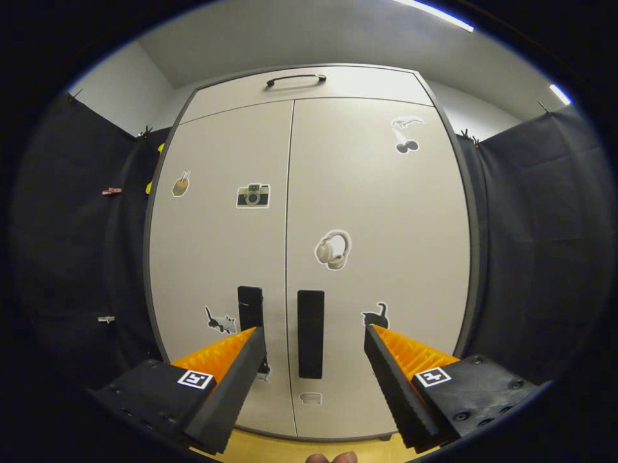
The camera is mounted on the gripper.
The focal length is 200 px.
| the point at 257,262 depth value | 26.0 centimetres |
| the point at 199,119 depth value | 32.8 centimetres |
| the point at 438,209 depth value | 23.7 centimetres |
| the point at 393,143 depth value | 25.5 centimetres |
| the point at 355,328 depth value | 23.3 centimetres |
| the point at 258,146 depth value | 28.1 centimetres |
